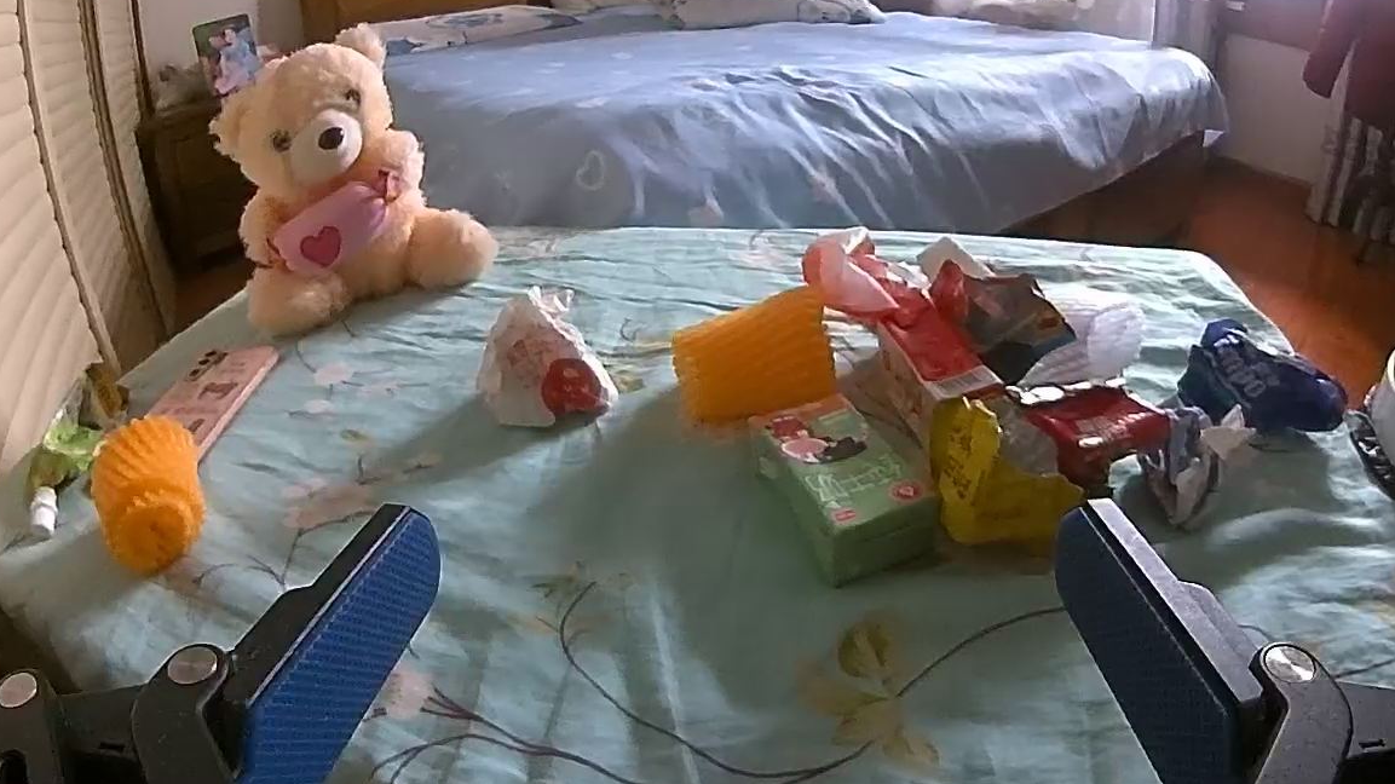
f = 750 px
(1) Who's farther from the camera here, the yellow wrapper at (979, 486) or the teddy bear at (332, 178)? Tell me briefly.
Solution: The teddy bear, I'd say.
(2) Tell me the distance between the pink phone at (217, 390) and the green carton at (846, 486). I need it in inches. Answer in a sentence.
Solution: They're about 15.9 inches apart.
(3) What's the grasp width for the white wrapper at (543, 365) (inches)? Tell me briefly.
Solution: Somewhere near 2.5 inches.
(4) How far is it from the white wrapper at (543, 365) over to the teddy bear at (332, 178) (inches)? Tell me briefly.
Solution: 9.4 inches
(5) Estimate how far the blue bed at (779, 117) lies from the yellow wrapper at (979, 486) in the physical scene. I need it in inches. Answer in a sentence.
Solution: My estimate is 23.7 inches.
